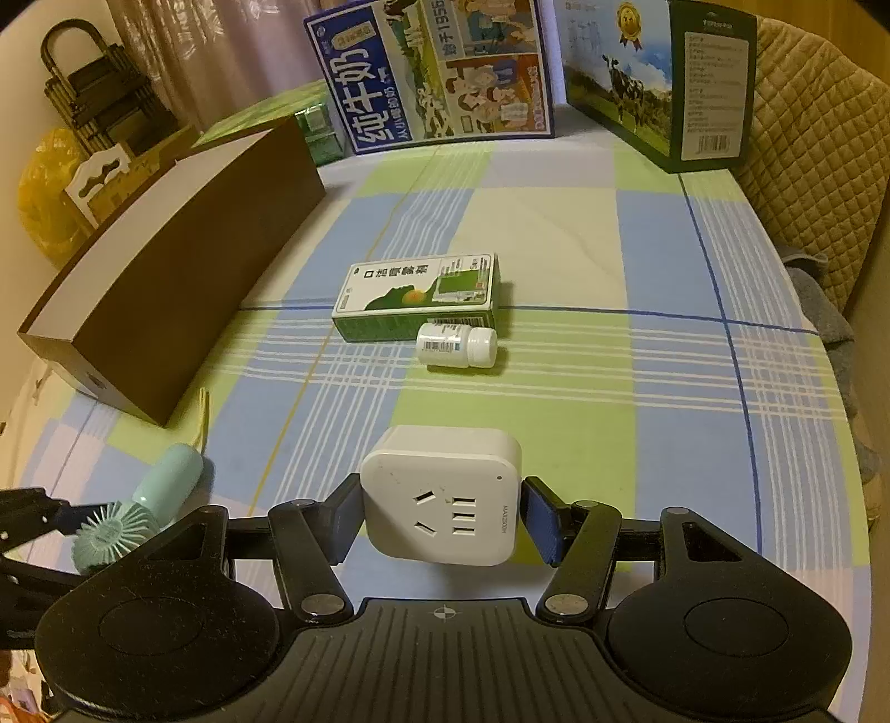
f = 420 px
Prompt: which one is more distant the white socket adapter or the green medicine box at (384, 302)
Reply in plain English.
Response: Checking the white socket adapter against the green medicine box at (384, 302), the farther from the camera turns out to be the green medicine box.

Prompt: Width of the white socket adapter please. Reply in plain English.
Response: The white socket adapter is roughly 4.9 centimetres across.

